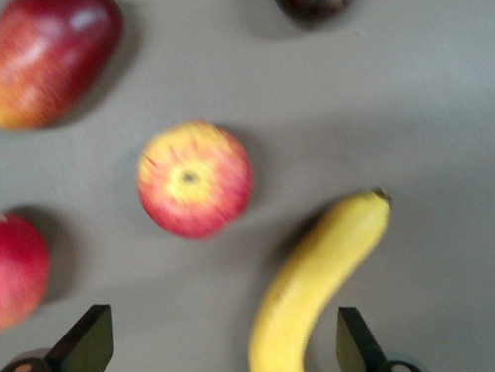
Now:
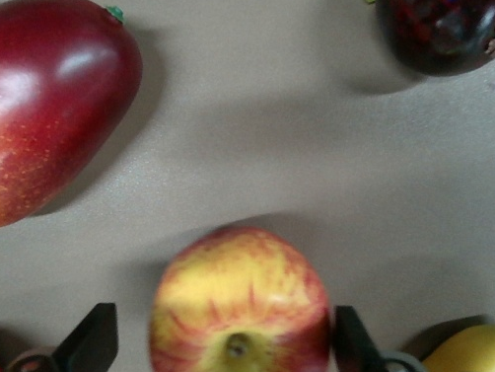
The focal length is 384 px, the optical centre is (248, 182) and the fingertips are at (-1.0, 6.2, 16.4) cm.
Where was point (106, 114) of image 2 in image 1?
[103, 51]
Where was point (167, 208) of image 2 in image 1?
[144, 121]
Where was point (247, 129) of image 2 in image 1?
[196, 67]
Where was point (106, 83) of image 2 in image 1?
[102, 30]
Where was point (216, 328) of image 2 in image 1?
[173, 164]
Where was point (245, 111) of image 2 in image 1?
[194, 54]
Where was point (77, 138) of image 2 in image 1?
[86, 65]
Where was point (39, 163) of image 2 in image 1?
[64, 81]
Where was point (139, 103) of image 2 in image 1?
[125, 48]
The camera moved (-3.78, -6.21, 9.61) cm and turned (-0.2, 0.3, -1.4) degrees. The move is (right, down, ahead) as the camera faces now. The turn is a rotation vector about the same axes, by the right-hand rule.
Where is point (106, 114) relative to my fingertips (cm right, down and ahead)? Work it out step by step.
In image 1: (103, 51)
Lens distortion: small
Corrected for the turn = (103, 51) rotated by (0.2, -0.3, 1.4) degrees = (104, 46)
Disparity in y = 46 - 114 = -68 px
Pixels from centre = 46 - 182 = -136 px
Depth = (focal length * move down - pixels from centre * move ahead) / disparity = (384 * (-6.21) - (-136) * 9.61) / (-68) = (-2384.64 - (-1306.96)) / (-68) = -1077.68 / (-68) = 15.8 cm
Right of the camera = (x - centre x) * depth / focal length = (106 - 248) * 15.8 / 384 = -5.8 cm
Down from the camera = (y - centre y) * depth / focal length = (114 - 182) * 15.8 / 384 = -2.8 cm
From the fingertips = (right, down, depth) - fingertips = (-5.8, -2.8, 15.8) - (-1.0, 6.2, 16.4) = (-4.8, -9.0, -0.6) cm
Between the fingers? no
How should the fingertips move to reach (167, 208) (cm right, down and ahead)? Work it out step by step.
In image 1: (144, 121)
Lens distortion: small
Corrected for the turn = (144, 121) rotated by (0.2, -0.3, 1.4) degrees = (143, 117)
Disparity in y = 117 - 208 = -91 px
Pixels from centre = 117 - 182 = -65 px
Depth = (focal length * move down - pixels from centre * move ahead) / disparity = (384 * (-6.21) - (-65) * 9.61) / (-91) = (-2384.64 - (-624.65)) / (-91) = -1759.99 / (-91) = 19.3 cm
Right of the camera = (x - centre x) * depth / focal length = (167 - 248) * 19.3 / 384 = -4.1 cm
Down from the camera = (y - centre y) * depth / focal length = (208 - 182) * 19.3 / 384 = 1.3 cm
From the fingertips = (right, down, depth) - fingertips = (-4.1, 1.3, 19.3) - (-1.0, 6.2, 16.4) = (-3.1, -4.9, 2.9) cm
Between the fingers? no
